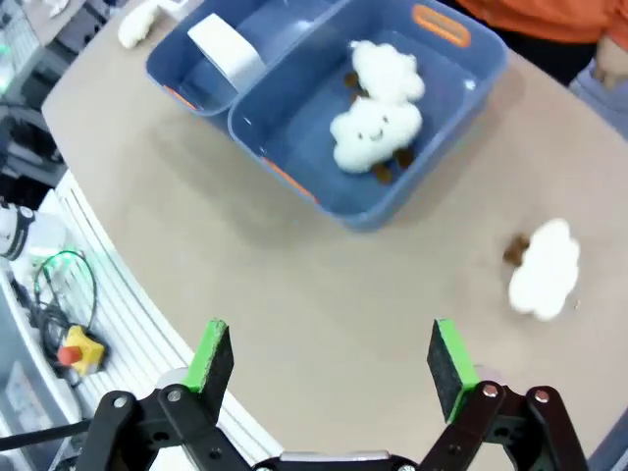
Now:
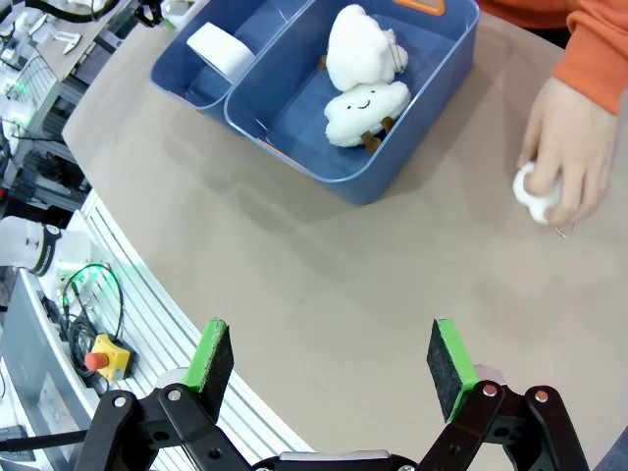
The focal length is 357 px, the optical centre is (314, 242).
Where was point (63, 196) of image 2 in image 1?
[35, 166]
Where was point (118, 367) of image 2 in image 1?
[91, 361]
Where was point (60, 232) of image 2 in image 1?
[34, 215]
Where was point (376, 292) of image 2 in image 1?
[369, 324]
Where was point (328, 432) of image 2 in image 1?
[312, 451]
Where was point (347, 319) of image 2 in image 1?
[339, 347]
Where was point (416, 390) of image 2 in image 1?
[400, 418]
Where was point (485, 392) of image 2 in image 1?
on the gripper
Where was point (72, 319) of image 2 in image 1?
[43, 307]
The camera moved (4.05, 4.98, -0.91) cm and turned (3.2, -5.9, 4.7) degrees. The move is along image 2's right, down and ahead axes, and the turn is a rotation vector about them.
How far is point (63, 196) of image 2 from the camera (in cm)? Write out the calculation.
Same point in image 1: (35, 166)
Lens distortion: too large to triangulate
Estimated depth ≈ 170.4 cm
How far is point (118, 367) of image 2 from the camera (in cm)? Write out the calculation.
Same point in image 1: (91, 361)
Lens distortion: too large to triangulate
Estimated depth ≈ 62.8 cm
